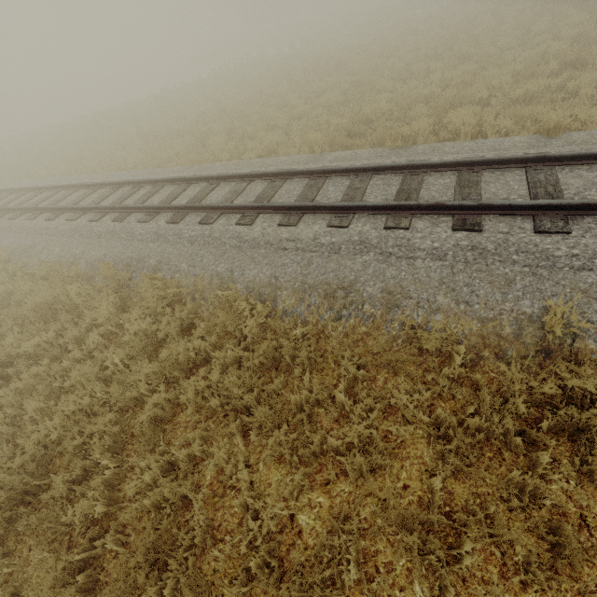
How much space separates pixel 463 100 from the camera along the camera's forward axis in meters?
9.22

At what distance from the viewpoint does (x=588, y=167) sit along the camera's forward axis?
512cm

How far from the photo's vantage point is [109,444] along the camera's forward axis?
4.16 m

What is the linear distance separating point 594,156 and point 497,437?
5.12 m

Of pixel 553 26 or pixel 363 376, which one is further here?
pixel 553 26

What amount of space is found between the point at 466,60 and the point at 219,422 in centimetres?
1677

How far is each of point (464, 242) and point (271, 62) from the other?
2455 centimetres

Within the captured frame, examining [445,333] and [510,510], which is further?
[445,333]

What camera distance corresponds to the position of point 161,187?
932cm

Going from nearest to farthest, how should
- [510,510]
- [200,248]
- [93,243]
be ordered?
[510,510]
[200,248]
[93,243]

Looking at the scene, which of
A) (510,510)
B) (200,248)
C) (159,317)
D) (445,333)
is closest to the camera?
(510,510)

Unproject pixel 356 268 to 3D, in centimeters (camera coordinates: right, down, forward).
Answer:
(98, -51, 500)

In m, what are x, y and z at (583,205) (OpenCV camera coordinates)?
(4.06, -1.32, 4.26)

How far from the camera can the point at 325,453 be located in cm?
368

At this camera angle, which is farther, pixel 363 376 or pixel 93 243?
pixel 93 243

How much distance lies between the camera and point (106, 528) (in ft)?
12.1

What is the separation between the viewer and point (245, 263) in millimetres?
5840

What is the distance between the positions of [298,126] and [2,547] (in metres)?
12.8

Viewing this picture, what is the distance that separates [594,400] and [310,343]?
3158mm

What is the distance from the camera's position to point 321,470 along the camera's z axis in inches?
140

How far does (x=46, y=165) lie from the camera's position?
56.2ft

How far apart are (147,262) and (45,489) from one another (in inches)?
171

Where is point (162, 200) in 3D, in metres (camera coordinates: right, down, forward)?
(-3.88, -2.81, 8.53)
